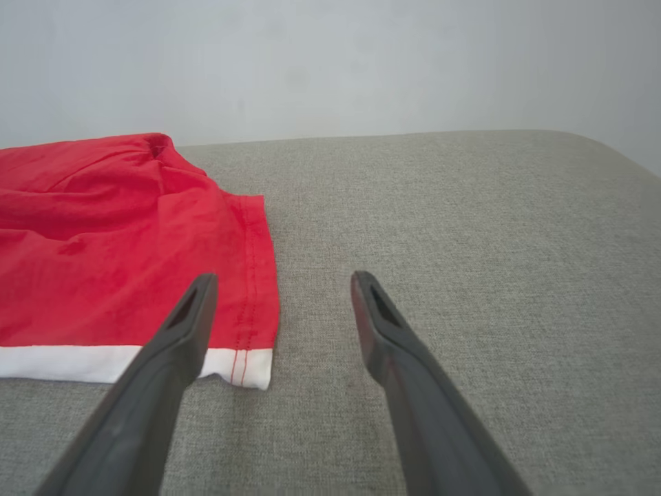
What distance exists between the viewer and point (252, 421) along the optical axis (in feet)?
0.439

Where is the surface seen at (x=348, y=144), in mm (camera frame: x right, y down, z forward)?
(17, -104, 354)

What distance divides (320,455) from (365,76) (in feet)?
1.621

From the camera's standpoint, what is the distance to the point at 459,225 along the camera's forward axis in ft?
0.769

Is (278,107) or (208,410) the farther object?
(278,107)

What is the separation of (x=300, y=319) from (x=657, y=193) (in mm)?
300

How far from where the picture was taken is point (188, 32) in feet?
1.512

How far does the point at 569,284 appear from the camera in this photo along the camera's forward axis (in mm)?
196

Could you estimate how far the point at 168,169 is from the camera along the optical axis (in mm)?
226

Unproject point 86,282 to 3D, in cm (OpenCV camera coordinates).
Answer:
(-13.8, 1.9, 17.7)

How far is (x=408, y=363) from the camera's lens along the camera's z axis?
0.256 feet

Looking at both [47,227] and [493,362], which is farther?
[47,227]

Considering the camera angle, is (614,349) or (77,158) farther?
(77,158)

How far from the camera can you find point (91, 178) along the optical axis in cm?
21.4

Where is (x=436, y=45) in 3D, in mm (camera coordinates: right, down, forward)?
(138, -267, 481)

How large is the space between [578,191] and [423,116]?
30.0 cm

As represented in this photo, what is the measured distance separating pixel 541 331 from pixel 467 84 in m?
0.439

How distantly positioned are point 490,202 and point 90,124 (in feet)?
1.918

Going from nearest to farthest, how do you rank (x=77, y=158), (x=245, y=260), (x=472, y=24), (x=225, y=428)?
(x=225, y=428) → (x=245, y=260) → (x=77, y=158) → (x=472, y=24)

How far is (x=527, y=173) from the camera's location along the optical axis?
0.299m

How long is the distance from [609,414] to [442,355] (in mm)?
68

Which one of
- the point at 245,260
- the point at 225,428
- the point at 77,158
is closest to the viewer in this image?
the point at 225,428

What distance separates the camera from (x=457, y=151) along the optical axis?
33.2 centimetres
